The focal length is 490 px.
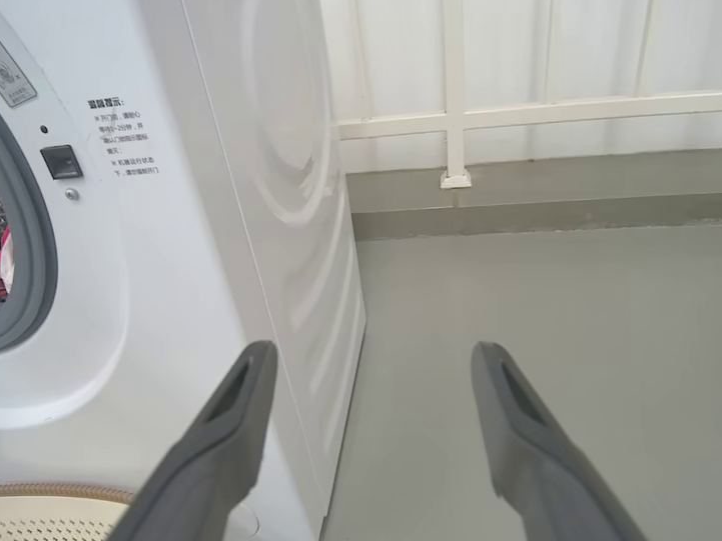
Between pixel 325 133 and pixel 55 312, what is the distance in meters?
0.36

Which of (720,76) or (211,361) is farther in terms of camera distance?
(720,76)

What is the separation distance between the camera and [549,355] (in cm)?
72.4

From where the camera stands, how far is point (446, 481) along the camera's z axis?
1.893ft

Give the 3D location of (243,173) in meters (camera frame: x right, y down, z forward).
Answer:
(-0.086, -0.071, 0.361)

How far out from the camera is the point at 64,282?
0.37 metres

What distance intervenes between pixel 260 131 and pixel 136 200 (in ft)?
0.42

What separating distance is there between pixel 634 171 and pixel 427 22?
0.54 meters

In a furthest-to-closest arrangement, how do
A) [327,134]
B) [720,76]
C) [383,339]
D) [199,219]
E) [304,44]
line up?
[720,76] → [383,339] → [327,134] → [304,44] → [199,219]

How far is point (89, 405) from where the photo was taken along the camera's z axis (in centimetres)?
41.8

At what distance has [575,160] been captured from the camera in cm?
114.9

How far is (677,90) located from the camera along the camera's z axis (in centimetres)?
101.8

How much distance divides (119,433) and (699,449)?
2.044 feet

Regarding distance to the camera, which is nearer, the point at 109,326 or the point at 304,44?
the point at 109,326

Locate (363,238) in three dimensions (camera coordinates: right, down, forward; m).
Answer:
(0.006, -0.071, 1.090)

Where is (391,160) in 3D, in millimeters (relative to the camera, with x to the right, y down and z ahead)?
(72, -258, 1156)

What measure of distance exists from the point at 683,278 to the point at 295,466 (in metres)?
0.73

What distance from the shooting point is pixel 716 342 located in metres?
0.69

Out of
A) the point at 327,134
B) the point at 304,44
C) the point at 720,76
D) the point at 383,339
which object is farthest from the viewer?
the point at 720,76

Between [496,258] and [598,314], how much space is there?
0.23 m

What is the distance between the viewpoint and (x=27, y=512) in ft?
1.64

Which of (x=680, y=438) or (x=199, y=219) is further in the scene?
(x=680, y=438)

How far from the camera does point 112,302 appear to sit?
367 millimetres
